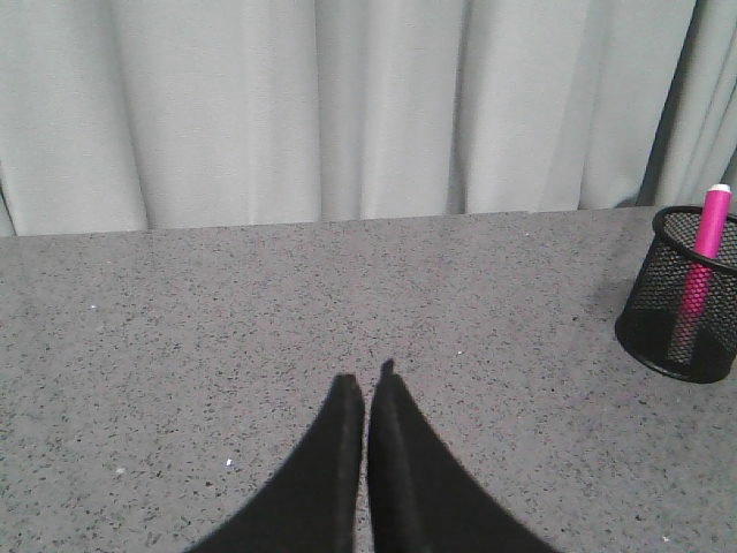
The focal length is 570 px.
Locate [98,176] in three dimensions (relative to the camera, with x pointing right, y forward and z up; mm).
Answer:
(-226, 479, 64)

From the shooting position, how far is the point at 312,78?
0.473 metres

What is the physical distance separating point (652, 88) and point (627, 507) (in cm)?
43.8

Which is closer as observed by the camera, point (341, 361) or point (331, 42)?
point (341, 361)

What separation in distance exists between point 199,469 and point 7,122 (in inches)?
12.29

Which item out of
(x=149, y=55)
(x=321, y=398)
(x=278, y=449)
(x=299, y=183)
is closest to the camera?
(x=278, y=449)

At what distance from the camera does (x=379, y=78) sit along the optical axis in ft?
1.633

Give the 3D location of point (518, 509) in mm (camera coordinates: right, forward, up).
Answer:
(80, 306, -137)

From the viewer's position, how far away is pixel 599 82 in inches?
22.51

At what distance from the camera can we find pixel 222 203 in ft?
1.740

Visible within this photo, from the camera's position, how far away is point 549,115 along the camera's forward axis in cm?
53.2

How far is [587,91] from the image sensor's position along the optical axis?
534 millimetres

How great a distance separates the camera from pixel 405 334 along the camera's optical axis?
0.419m

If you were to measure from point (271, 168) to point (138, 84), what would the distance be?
125 millimetres

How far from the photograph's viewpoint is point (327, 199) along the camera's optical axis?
0.558 m

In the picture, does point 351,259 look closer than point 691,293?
No

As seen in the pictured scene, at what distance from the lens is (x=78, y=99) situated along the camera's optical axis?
0.443 meters

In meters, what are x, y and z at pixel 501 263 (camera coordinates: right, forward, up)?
(0.119, 0.512, -0.009)

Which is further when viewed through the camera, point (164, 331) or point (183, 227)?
point (183, 227)

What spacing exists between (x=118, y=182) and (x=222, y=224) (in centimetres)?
9.7

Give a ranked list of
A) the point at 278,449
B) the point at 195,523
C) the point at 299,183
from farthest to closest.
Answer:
1. the point at 299,183
2. the point at 278,449
3. the point at 195,523

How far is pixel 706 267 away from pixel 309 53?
327 millimetres

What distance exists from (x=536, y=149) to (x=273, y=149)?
254mm
